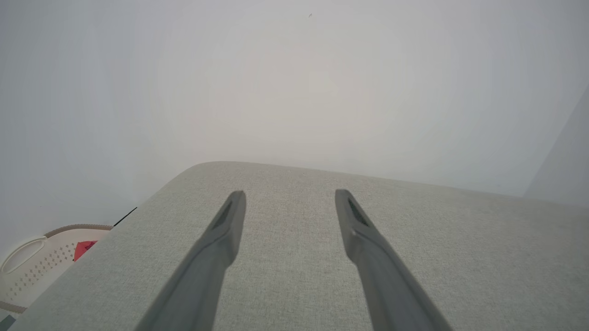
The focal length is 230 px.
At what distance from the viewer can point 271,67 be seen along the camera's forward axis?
22.90 inches

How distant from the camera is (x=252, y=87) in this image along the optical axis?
1.987 feet

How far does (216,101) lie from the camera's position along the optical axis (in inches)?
24.62

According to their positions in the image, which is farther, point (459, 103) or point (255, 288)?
point (459, 103)

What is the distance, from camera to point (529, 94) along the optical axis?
580 mm

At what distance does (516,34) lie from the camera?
1.709 feet

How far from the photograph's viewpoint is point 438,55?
55.3 cm

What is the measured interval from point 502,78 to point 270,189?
0.666 meters

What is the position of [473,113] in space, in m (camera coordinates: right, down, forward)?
(0.496, -0.126, 0.612)

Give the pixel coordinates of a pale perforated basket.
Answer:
(32, 266)

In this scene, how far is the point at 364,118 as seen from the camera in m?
0.631

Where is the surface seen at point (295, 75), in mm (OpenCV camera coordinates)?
(6, -217, 589)

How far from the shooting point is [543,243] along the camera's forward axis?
286mm

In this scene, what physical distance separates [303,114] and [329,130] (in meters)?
0.088

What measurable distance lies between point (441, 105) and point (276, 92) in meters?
0.450

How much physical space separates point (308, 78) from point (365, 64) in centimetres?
14.8

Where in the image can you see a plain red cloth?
[83,248]

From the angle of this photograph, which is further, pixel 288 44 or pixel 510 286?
pixel 288 44

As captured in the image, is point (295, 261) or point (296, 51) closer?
point (295, 261)
